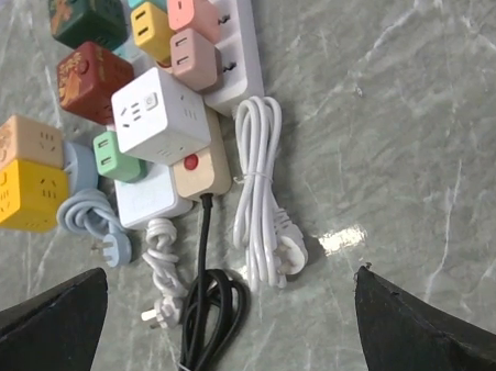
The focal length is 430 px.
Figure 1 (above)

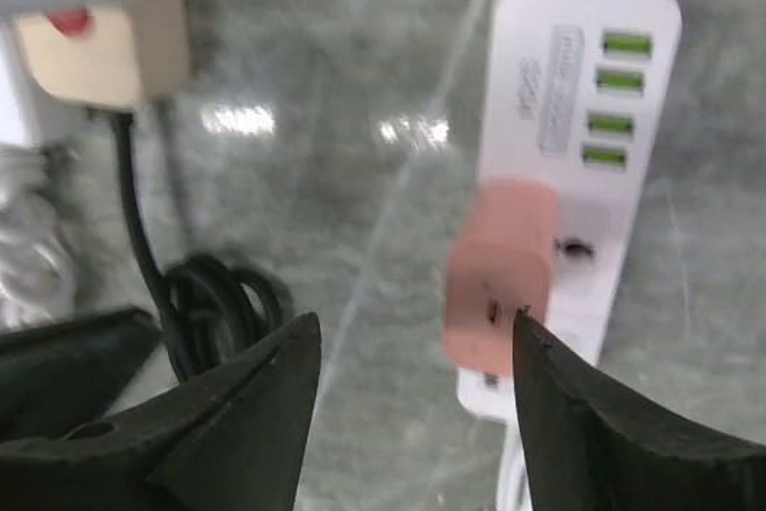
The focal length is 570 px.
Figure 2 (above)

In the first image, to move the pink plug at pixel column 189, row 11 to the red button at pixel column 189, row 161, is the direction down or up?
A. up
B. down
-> B
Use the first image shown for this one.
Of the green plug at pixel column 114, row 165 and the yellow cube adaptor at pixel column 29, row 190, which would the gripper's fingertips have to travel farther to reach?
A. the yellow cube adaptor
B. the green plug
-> A
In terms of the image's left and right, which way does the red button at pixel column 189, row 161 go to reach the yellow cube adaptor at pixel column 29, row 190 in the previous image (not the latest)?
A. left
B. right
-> A
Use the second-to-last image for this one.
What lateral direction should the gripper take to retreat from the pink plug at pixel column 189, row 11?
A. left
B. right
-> B
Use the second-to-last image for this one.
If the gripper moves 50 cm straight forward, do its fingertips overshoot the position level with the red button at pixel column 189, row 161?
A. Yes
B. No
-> A
